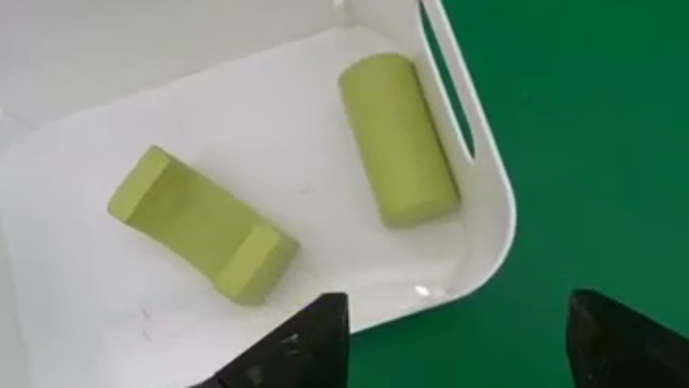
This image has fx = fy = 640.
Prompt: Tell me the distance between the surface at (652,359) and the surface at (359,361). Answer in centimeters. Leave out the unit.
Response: 17.9

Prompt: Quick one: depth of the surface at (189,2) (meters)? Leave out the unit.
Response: 0.241

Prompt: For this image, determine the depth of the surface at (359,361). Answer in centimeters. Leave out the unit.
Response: 24.4

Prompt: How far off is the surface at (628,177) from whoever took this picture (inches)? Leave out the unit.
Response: 9.7

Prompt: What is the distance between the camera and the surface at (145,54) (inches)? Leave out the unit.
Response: 10.3

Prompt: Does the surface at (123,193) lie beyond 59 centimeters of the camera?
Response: Nope

